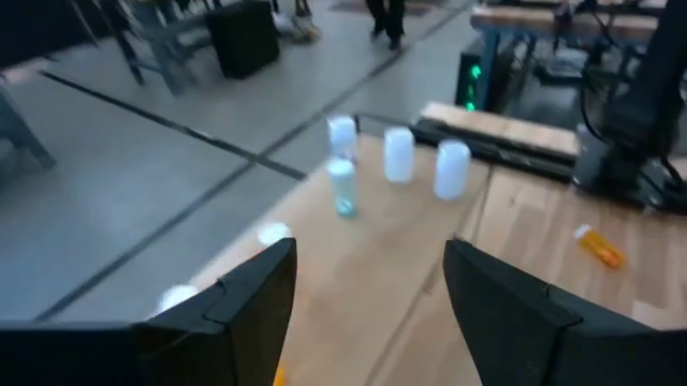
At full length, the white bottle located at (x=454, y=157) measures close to three inches.
